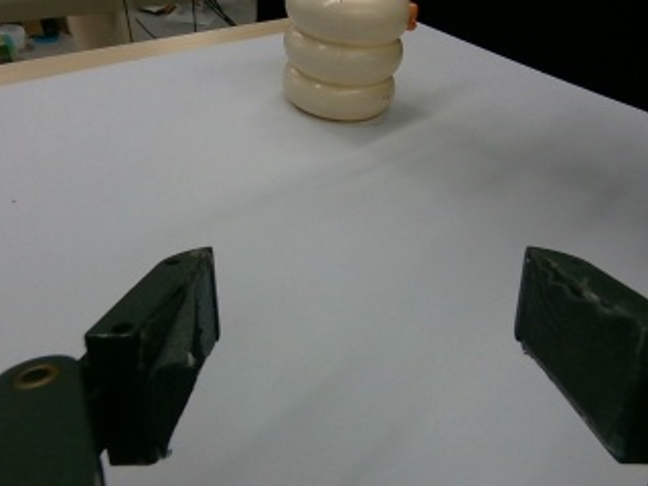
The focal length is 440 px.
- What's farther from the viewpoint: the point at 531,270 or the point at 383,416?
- the point at 383,416
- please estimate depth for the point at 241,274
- 24.7 centimeters
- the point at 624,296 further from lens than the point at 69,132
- no
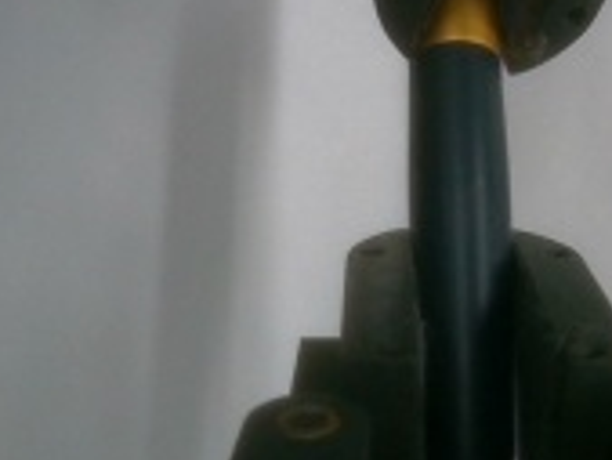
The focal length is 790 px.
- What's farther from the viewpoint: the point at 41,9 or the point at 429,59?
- the point at 41,9
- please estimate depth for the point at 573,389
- 6.7 centimeters
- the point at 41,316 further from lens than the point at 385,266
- yes
